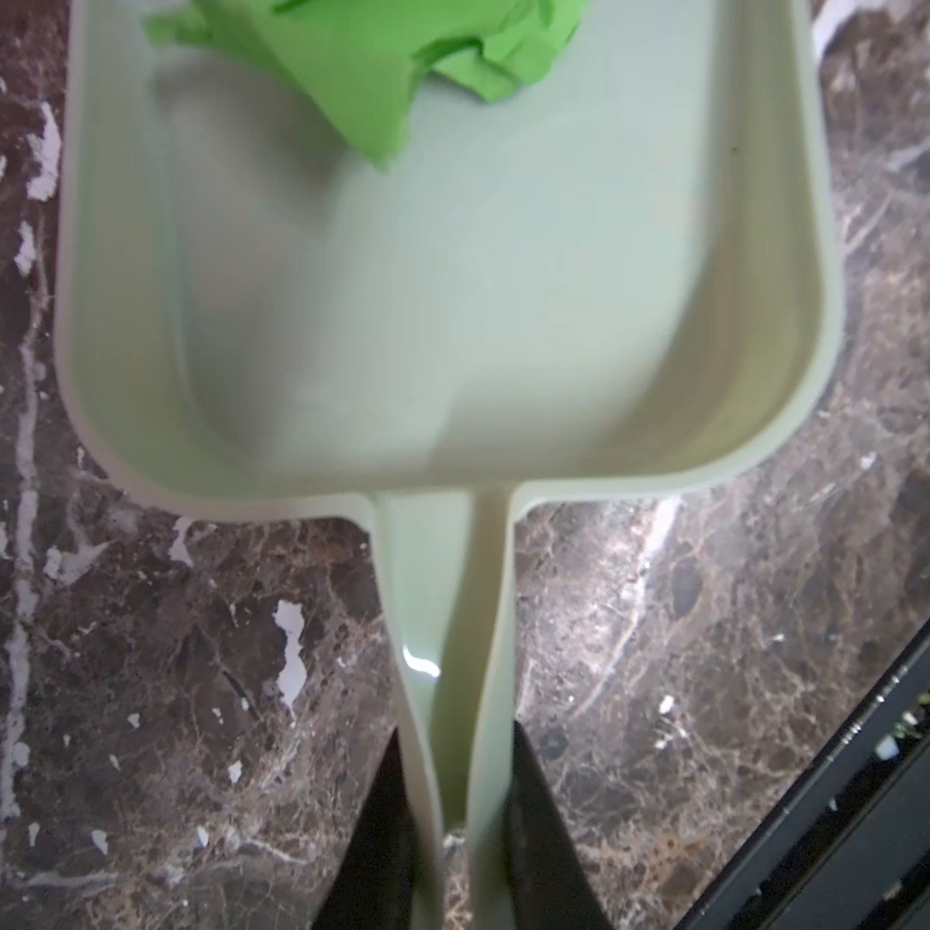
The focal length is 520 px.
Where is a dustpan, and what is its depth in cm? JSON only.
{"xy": [454, 323], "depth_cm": 10.7}
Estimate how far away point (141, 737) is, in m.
0.160
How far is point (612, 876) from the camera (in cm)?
15.5
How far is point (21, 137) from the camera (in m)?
0.129
